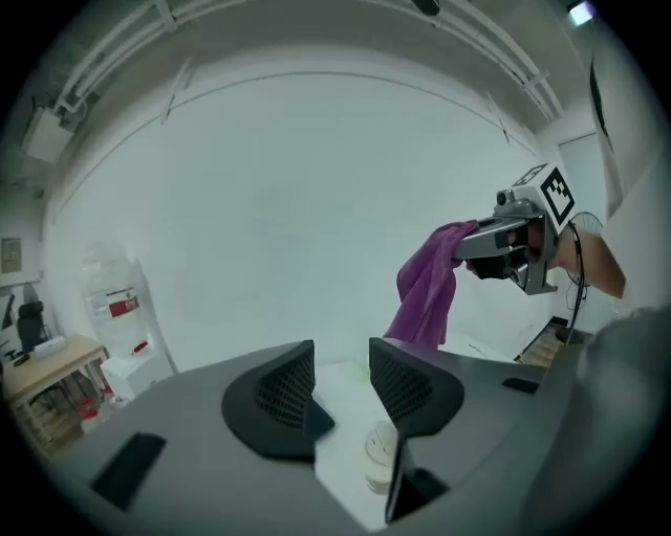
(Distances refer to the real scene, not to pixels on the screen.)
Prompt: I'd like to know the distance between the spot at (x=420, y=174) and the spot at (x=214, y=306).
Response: 1059 mm.

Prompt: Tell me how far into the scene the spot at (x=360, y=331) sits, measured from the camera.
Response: 608 mm.

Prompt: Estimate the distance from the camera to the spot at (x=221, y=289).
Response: 534 mm.

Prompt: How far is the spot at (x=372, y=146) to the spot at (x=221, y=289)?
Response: 861 mm.

